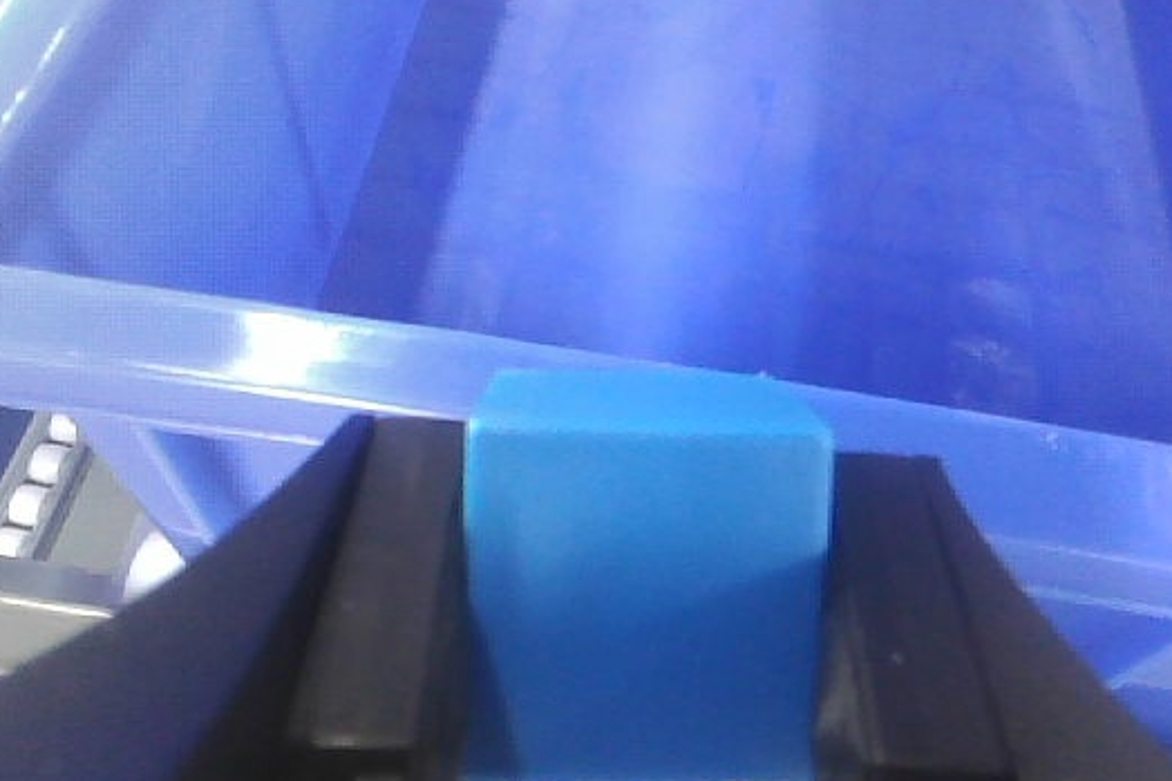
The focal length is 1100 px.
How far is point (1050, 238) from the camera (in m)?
0.42
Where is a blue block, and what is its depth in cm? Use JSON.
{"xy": [649, 506], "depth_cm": 9.8}
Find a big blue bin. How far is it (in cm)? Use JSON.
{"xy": [938, 110], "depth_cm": 46.0}
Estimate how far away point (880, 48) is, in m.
0.48
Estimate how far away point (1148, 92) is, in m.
0.47
